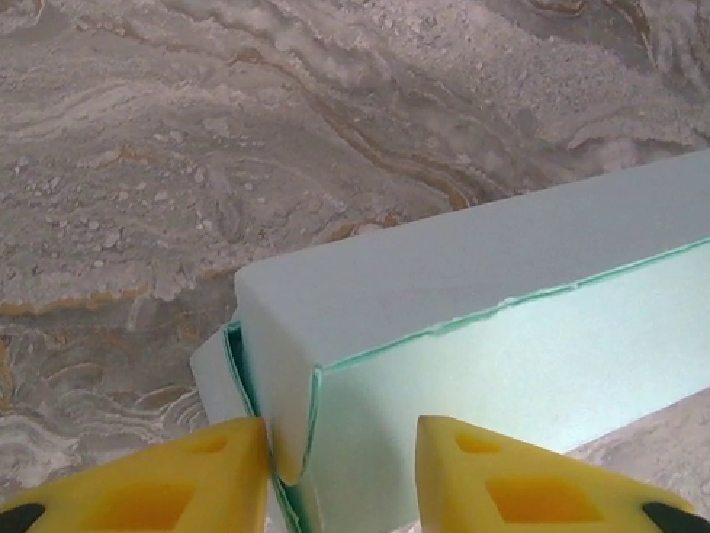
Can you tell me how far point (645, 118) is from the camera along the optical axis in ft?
0.926

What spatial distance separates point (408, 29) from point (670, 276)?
0.586 ft

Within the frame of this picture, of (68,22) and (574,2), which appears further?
(574,2)

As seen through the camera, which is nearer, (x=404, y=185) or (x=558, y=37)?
(x=404, y=185)

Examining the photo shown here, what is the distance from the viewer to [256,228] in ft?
0.681

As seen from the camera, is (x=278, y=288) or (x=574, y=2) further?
(x=574, y=2)

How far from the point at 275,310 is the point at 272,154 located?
134mm

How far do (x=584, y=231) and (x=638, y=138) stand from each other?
7.70 inches

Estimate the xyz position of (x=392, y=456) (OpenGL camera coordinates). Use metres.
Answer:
(0.006, -0.032, -0.097)

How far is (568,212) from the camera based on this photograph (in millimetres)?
121

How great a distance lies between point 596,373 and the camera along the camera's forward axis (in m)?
0.113

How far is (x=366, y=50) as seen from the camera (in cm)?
24.0

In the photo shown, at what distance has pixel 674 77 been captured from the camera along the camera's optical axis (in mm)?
295

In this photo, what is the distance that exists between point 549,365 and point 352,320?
4.0 cm

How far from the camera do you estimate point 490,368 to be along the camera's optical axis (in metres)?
0.100

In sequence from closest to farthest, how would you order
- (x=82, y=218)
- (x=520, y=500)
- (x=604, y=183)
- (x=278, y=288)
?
1. (x=520, y=500)
2. (x=278, y=288)
3. (x=604, y=183)
4. (x=82, y=218)

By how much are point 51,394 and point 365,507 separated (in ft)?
0.406

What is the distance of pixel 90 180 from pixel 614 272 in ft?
0.548

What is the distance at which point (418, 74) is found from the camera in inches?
9.64

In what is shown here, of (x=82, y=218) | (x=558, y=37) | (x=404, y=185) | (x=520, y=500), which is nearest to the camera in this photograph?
(x=520, y=500)

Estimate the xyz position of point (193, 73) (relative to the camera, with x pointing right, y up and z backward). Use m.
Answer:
(-0.062, 0.074, -0.212)

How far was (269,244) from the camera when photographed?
20.8 cm

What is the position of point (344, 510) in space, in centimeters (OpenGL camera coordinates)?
(-0.2, -4.0, -9.6)
